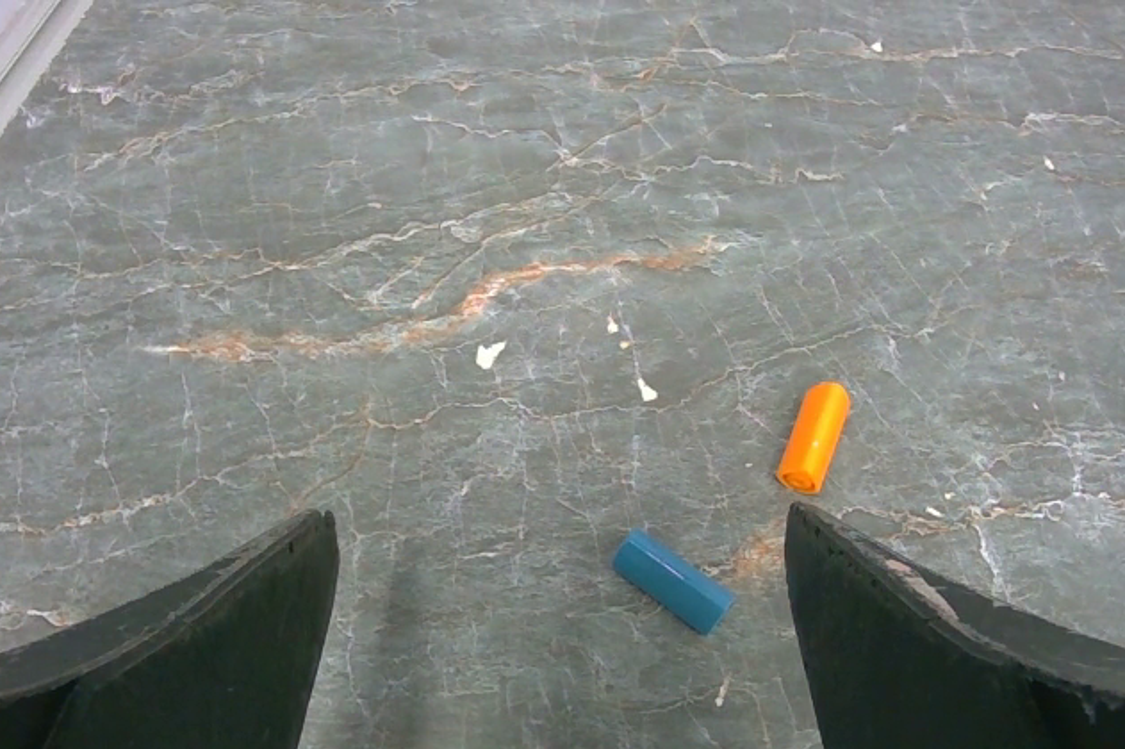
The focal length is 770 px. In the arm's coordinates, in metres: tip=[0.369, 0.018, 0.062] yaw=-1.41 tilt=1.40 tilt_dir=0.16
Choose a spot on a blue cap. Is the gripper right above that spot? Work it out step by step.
Blue cap: pixel (649, 566)
Where the gripper would land: (557, 606)
Offset right in the image ≈ 0.023 m
Offset up in the image ≈ 0.007 m
Image right, in the arm's axes = (cos(yaw), sin(yaw)) = (cos(-1.41), sin(-1.41)) = (0.160, -0.987)
Image up, in the arm's axes = (-sin(yaw), cos(yaw)) = (0.987, 0.160)
Move = offset right × image right + offset up × image up = 0.023 × (0.160, -0.987) + 0.007 × (0.987, 0.160) = (0.011, -0.022) m
New position = tip + move = (0.369, 0.018) + (0.011, -0.022) = (0.380, -0.004) m
Length of the move = √(0.011² + (-0.022)²) = 0.025 m
Lined up (within 0.02 m)? 0.025 ≥ 0.02, so no
